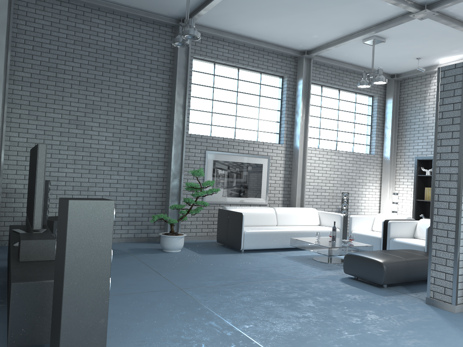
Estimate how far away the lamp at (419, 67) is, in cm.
853.8
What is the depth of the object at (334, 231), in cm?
641.3
